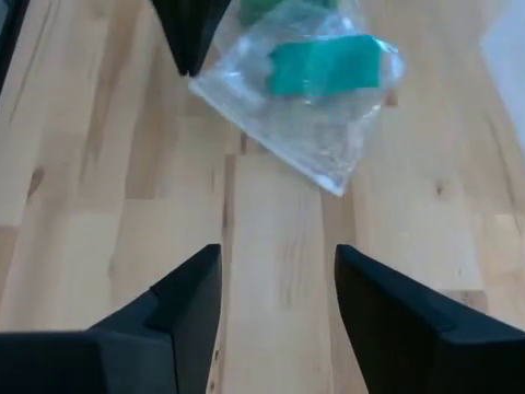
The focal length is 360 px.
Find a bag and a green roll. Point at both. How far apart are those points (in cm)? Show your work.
Bag: pixel (312, 93), depth: about 35.7 cm
Green roll: pixel (325, 64), depth: about 36.1 cm
Offset in the image plane: about 3.5 cm
Depth offset = 36.1 - 35.7 = 0.4 cm
Straight-line distance = sqrt(offset in the image plane^2 + depth offset^2) = sqrt(3.5^2 + 0.4^2) = 3.5 cm
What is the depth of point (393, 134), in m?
0.34
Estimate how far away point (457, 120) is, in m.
0.35
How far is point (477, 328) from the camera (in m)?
0.06
